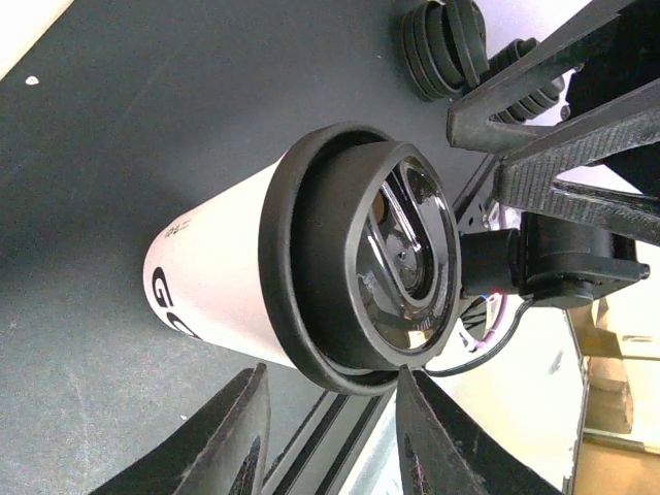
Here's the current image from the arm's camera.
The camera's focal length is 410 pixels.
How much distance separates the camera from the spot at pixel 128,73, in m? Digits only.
0.193
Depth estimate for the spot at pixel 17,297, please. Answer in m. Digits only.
0.153
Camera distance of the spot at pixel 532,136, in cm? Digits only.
15.7
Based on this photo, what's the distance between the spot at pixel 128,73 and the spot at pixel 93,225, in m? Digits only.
0.076
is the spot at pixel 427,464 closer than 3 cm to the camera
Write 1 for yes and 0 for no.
0
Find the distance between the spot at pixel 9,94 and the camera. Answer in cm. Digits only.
15.8
